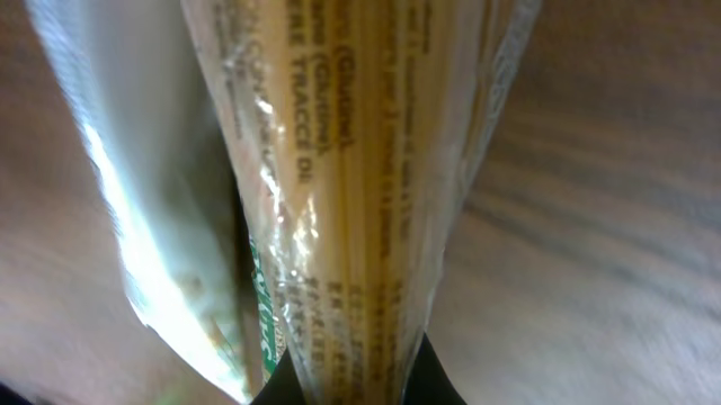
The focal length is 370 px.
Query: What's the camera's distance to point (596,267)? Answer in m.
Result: The distance between the lens and point (596,267) is 0.099 m.
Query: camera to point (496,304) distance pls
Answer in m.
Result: Point (496,304) sits 0.115 m from the camera.
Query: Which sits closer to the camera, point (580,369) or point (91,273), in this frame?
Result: Point (580,369) and point (91,273) differ in depth, and the closer of them is point (580,369).
